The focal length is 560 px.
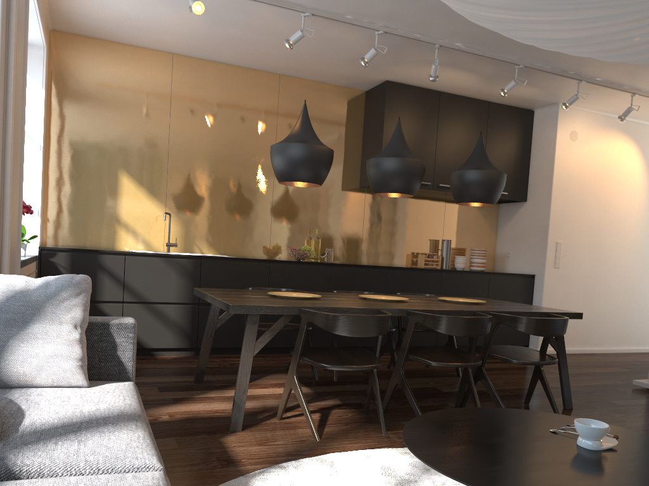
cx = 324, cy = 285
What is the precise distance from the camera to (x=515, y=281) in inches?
247

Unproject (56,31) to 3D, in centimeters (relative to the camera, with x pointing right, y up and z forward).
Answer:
(-236, 224, 495)

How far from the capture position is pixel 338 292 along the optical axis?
186 inches

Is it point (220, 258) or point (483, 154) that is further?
point (220, 258)

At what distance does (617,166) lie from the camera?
21.5 feet

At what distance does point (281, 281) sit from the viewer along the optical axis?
520 centimetres

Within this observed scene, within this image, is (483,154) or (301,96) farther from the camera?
(301,96)

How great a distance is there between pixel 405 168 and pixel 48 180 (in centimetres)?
328

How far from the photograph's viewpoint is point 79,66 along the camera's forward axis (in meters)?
5.04

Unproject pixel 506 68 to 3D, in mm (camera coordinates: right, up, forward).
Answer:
(1679, 2003, 5165)

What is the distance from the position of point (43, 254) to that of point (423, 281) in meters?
3.53

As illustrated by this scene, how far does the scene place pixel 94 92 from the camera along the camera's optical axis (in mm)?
5103

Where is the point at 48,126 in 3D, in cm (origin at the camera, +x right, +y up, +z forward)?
(-245, 141, 498)

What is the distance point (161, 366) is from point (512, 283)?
12.8 feet

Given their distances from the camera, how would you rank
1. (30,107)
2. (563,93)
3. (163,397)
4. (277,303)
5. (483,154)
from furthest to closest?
(563,93)
(30,107)
(483,154)
(163,397)
(277,303)

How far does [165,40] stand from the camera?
197 inches

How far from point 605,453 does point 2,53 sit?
2773 millimetres

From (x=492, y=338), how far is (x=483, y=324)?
37cm

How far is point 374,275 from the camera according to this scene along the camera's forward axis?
18.3ft

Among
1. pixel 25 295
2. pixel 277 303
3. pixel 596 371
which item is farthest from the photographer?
pixel 596 371

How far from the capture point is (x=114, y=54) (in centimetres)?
514

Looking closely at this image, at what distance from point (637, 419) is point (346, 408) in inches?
77.1

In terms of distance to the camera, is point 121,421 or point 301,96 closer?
point 121,421
